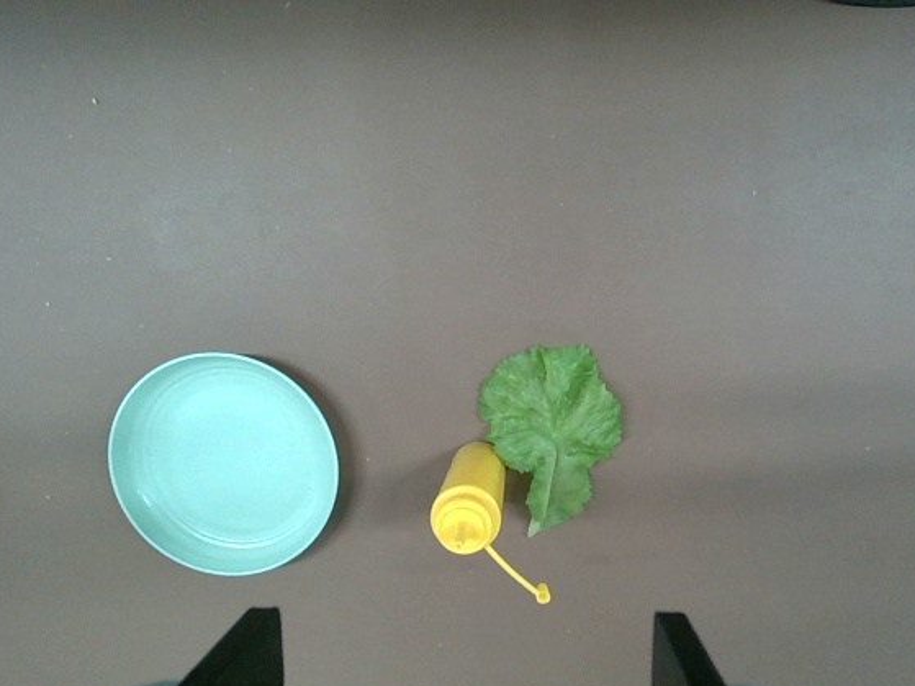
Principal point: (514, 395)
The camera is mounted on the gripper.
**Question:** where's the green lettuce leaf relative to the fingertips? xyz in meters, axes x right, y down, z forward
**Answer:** [0.043, -0.042, 0.376]

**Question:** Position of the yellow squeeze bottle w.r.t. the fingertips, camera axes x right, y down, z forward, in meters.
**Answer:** [-0.019, 0.013, 0.250]

